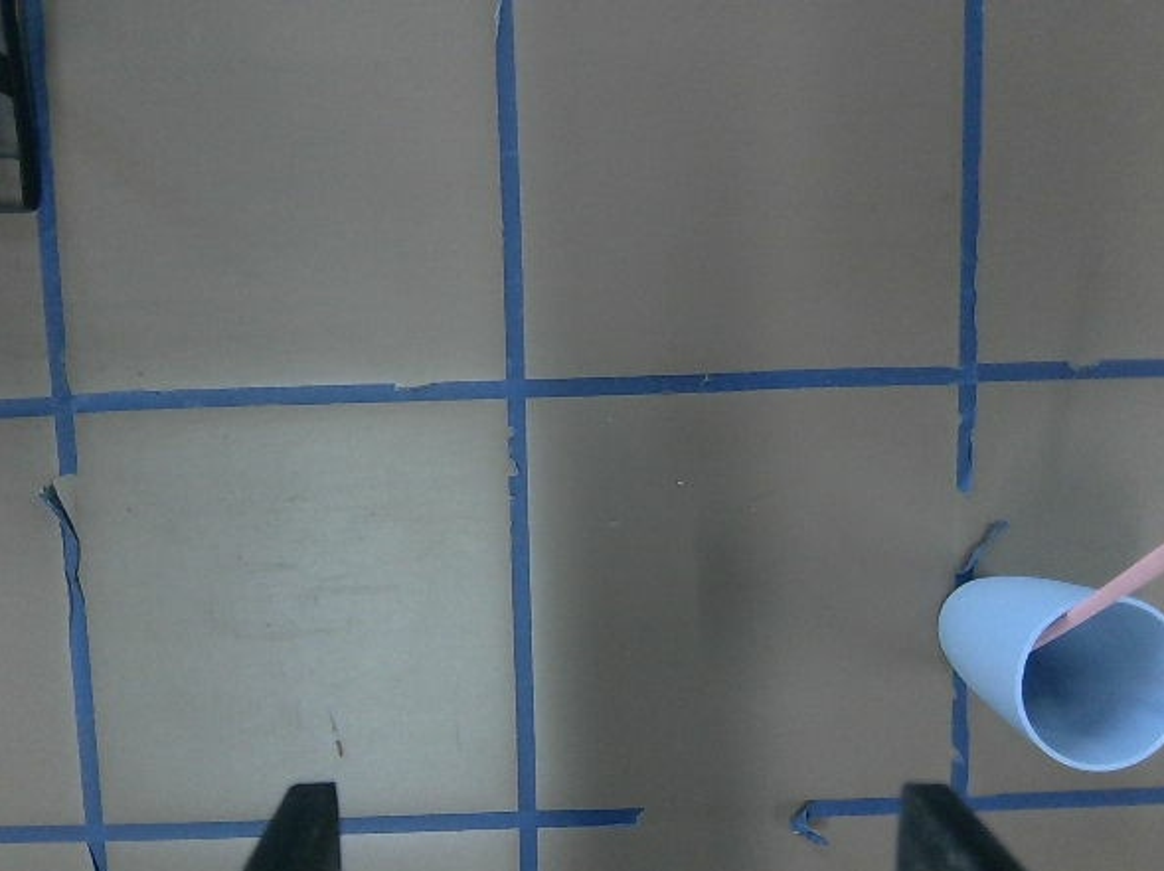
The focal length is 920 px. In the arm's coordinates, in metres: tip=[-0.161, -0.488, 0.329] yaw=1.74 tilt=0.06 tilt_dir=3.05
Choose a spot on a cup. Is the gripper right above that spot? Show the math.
Cup: at (1060, 674)
Where the gripper would land: (559, 553)
Gap right in the image ≈ 0.255 m
Gap up in the image ≈ -0.065 m
Image right, in the arm's axes = (cos(yaw), sin(yaw)) = (cos(1.74), sin(1.74)) = (-0.168, 0.986)
Image up, in the arm's axes = (-sin(yaw), cos(yaw)) = (-0.986, -0.168)
Move = gap right × image right + gap up × image up = 0.255 × (-0.168, 0.986) + (-0.065) × (-0.986, -0.168) = (0.021, 0.262) m
Goal = tip + move = (-0.161, -0.488) + (0.021, 0.262) = (-0.140, -0.226) m
Distance to move = √(0.021² + 0.262²) = 0.263 m
Lined up (within 0.02 m)? 0.263 ≥ 0.02, so no
